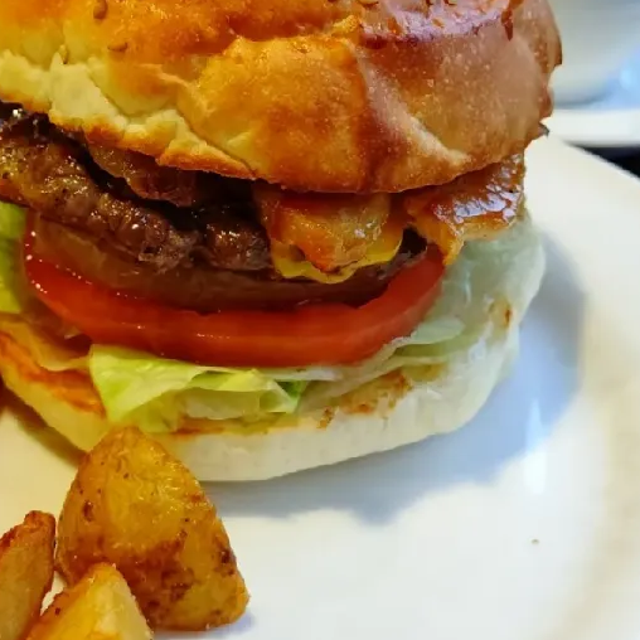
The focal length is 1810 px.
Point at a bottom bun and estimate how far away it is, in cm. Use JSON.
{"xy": [299, 430], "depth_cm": 33.9}
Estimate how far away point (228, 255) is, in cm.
33.6
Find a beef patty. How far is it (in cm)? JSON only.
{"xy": [112, 194], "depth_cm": 34.2}
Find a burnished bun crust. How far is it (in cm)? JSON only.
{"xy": [265, 11], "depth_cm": 32.4}
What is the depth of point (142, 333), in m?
0.347
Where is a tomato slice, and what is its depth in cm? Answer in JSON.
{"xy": [240, 325], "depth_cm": 34.6}
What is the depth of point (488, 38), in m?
0.339
